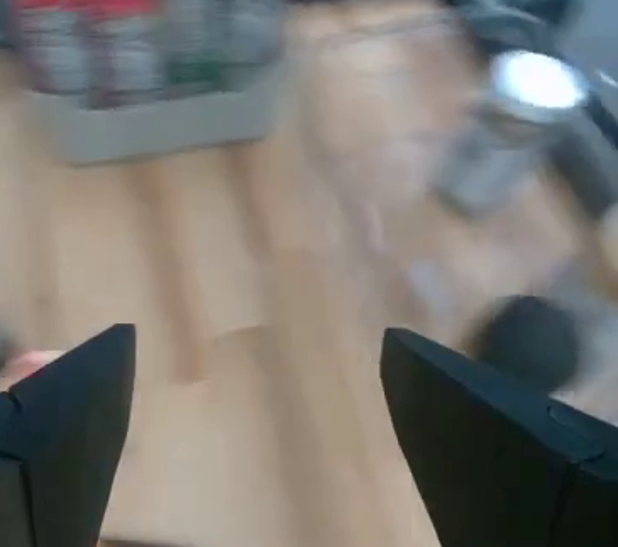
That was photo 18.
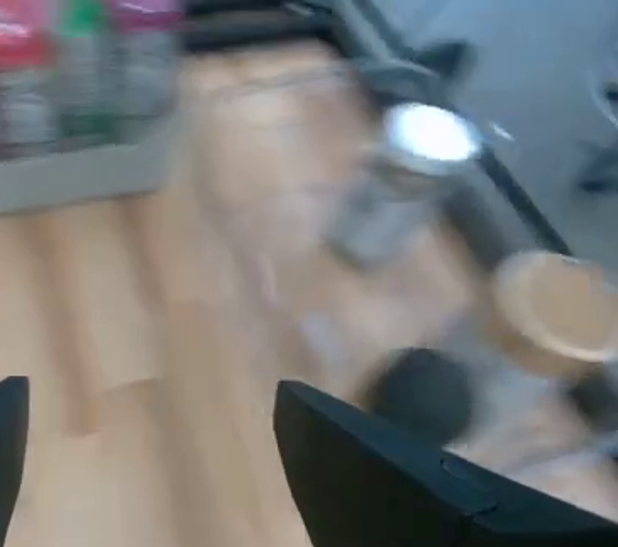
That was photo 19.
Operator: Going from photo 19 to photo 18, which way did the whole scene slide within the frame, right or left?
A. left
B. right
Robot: B.
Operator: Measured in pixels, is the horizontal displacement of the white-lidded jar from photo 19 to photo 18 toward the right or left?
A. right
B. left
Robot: A.
